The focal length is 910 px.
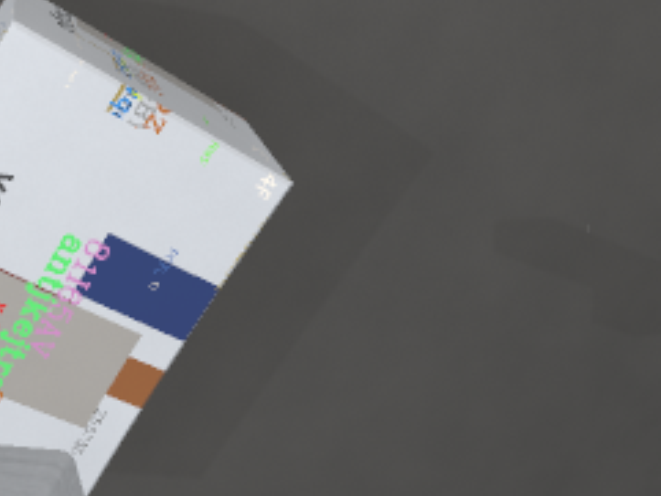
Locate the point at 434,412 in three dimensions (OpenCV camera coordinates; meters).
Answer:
(0.031, 0.049, 0.264)

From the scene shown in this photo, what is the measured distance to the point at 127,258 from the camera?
0.17 meters

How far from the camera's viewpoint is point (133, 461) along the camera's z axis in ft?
0.77

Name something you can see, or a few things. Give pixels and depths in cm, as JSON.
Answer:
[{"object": "box", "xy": [31, 267], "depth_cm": 15.9}]

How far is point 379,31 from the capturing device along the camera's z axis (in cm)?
20.6

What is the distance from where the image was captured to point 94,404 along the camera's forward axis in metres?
0.18

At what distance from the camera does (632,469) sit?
1.019ft

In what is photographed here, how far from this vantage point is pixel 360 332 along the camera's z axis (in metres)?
0.24

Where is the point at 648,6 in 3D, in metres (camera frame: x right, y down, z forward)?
(0.083, -0.066, 0.225)

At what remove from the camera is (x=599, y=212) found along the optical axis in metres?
0.25

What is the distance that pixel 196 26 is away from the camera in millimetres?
192
